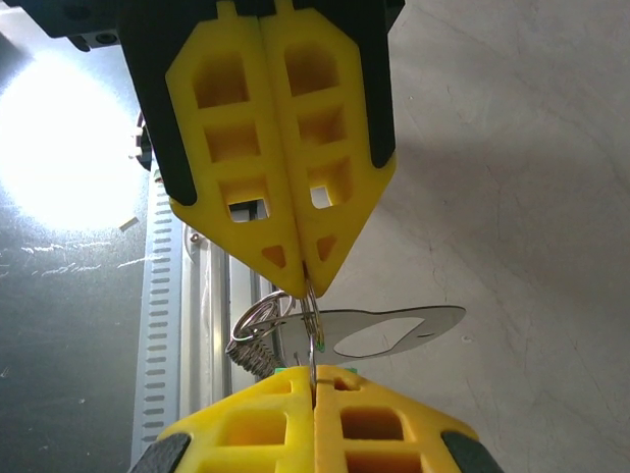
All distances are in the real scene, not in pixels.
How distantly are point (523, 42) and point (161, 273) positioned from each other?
0.494 m

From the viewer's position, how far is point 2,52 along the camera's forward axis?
53.0cm

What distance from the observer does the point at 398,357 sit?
0.355 metres

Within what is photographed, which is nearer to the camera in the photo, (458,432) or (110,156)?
(458,432)

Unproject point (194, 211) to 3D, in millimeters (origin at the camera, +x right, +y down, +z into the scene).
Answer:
(-26, -5, 86)

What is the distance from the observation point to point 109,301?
1.278ft

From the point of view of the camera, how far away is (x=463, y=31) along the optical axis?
1.628 ft

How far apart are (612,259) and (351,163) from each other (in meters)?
0.396

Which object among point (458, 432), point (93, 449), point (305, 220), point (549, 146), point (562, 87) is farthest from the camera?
point (562, 87)

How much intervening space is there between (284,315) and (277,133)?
0.060 meters

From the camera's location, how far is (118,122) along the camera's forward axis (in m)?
0.473

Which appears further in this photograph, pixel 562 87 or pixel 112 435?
pixel 562 87

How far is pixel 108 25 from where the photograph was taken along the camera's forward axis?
9.8 cm

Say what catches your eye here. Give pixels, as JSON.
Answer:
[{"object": "flat silvery tag", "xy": [394, 335]}, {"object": "keyring", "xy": [273, 315]}]

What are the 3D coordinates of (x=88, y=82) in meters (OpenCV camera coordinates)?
(-0.288, -0.196, 0.500)

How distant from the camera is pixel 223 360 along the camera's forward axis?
14.28 inches

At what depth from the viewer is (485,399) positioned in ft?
1.110

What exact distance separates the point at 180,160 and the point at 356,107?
39mm
